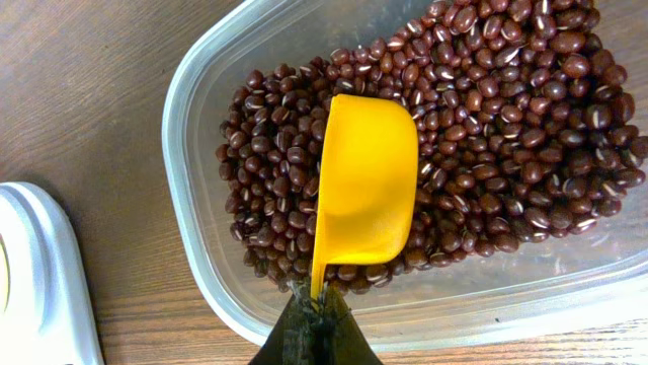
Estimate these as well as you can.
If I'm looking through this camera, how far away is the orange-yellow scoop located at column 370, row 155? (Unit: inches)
~4 inches
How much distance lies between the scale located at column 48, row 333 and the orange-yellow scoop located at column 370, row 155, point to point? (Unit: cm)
~31 centimeters
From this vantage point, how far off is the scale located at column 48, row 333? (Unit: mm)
~258 millimeters
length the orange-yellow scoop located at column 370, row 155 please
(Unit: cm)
~6 centimeters
